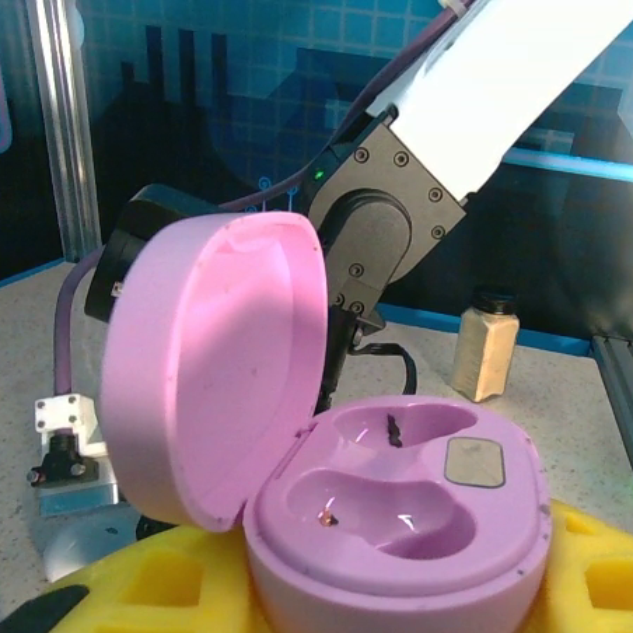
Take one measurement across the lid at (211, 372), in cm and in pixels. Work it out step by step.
Real size ≈ 3.7 cm
Opposite edges: (190, 525), (234, 214)
Size in the image = √((234 - 190)² + (525 - 214)²) = 314 px
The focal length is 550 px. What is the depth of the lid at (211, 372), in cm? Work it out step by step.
Distance from the camera = focal length · real size / size in the image = 550 · 3.7 / 314 = 6.5 cm
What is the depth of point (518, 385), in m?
0.566
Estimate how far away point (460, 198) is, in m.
0.250
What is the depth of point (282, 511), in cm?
6.7
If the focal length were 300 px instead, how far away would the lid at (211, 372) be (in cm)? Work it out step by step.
Distance from the camera = focal length · real size / size in the image = 300 · 3.7 / 314 = 3.5 cm
